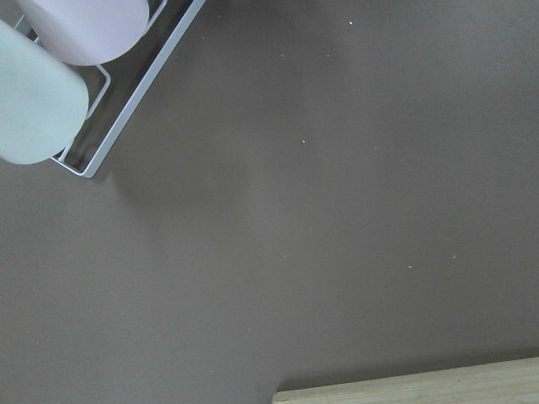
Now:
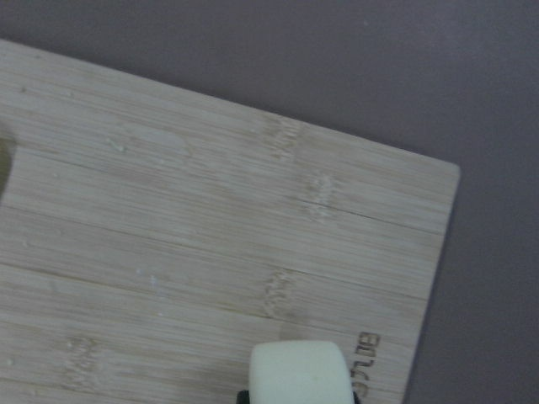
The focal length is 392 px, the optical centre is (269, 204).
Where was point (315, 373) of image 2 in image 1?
out of view
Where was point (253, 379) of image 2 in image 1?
out of view
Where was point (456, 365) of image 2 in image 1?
out of view
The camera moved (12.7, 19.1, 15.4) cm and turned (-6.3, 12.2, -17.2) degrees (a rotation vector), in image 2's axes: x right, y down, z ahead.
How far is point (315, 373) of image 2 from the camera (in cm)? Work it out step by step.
Match in image 1: out of view, so can't triangulate
Depth ≈ 13.6 cm
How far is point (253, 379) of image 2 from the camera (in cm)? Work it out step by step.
Match in image 1: out of view, so can't triangulate
Depth ≈ 13.7 cm
